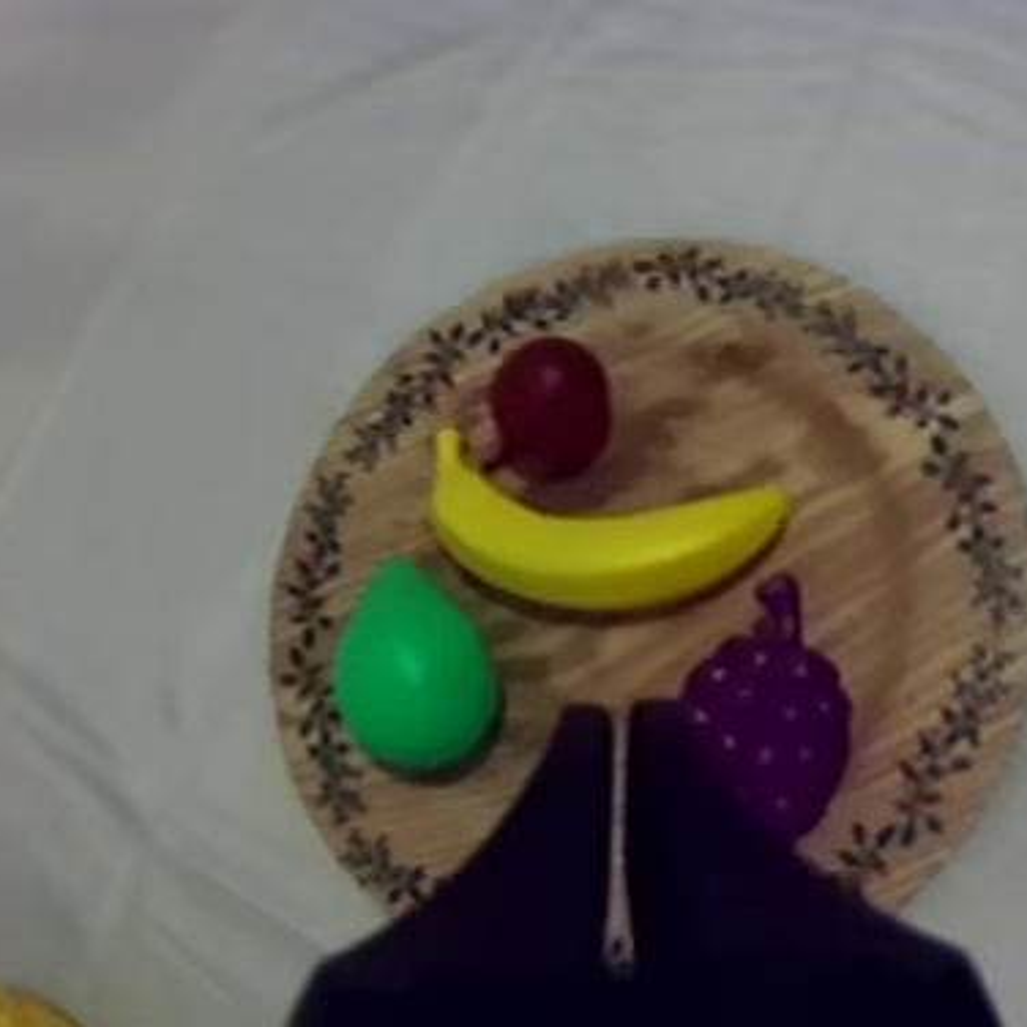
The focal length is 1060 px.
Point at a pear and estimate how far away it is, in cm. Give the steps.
Location: (413, 670)
Opposite edges: (351, 617), (482, 749)
Span in pixels = sqrt((482 - 351)**2 + (749 - 617)**2) = 186 px
True span ~ 7.2 cm
Depth = focal length * true span / span in pixels = 1060 * 7.2 / 186 = 41.0 cm
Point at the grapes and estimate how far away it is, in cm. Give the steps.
Location: (768, 727)
Opposite edges: (736, 635), (820, 822)
Span in pixels = sqrt((820 - 736)**2 + (822 - 635)**2) = 205 px
True span ~ 7.3 cm
Depth = focal length * true span / span in pixels = 1060 * 7.3 / 205 = 37.7 cm
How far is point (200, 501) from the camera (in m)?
0.517
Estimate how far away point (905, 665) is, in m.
0.390
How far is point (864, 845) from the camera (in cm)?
36.8
